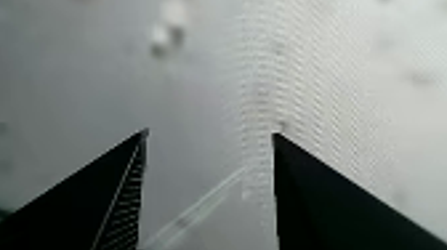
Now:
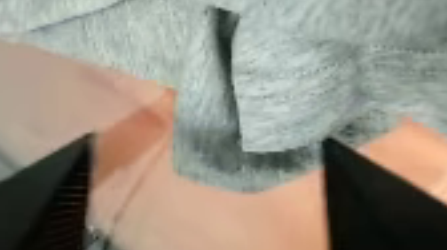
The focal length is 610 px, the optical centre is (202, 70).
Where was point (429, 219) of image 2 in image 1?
on the gripper
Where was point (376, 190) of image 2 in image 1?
on the gripper
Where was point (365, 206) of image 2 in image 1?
on the gripper
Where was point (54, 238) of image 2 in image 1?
on the gripper
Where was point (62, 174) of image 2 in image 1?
on the gripper
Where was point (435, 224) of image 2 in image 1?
on the gripper
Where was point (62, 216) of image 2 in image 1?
on the gripper
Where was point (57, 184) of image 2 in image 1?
on the gripper
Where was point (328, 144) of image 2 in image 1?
on the gripper
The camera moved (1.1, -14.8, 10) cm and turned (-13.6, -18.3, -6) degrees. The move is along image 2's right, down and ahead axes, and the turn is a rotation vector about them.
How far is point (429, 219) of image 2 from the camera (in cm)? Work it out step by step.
Same point in image 1: it moves with the camera, so can't triangulate
Depth ≈ 13.8 cm
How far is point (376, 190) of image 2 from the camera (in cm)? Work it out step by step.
Same point in image 1: it moves with the camera, so can't triangulate
Depth ≈ 15.5 cm
